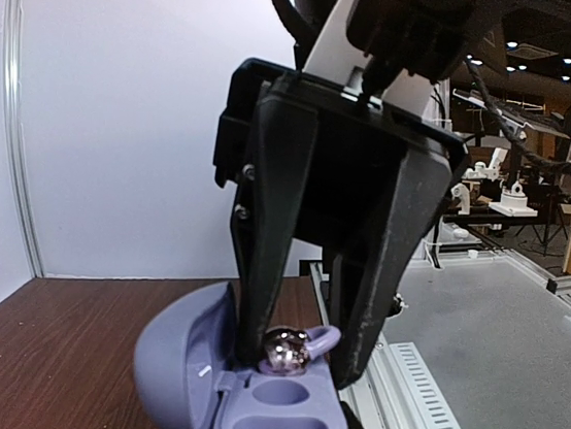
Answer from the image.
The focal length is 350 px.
How much is the distance from point (x=541, y=46) to point (x=200, y=264), in cm? Number only. -> 568.9
I'd like to know the distance between point (x=241, y=41) and point (x=211, y=244). Answer in cm. Number only. -> 45.8
What distance separates point (x=241, y=41) from the camera, in cm? Number only. -> 67.8
Which lies at the greater depth: point (x=528, y=75) or point (x=93, y=153)? -> point (x=528, y=75)
Tell me how far into the scene point (x=541, y=46) sits, measured from the camera. Answer in cm. Number only. -> 380.9
Estimate the distance from the camera to point (x=200, y=264). Answer in cm. Number only. -> 78.9
